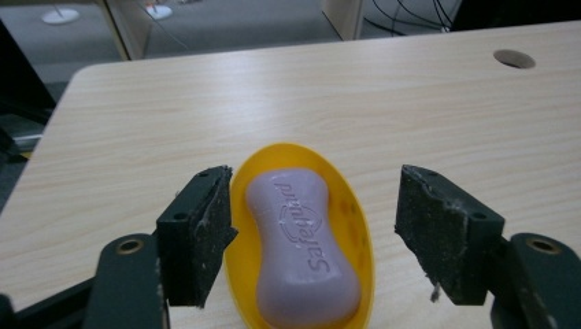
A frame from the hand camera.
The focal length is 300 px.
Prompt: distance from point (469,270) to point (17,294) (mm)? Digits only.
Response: 248

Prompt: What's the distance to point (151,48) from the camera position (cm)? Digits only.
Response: 196.4

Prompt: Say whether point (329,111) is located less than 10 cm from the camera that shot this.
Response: no

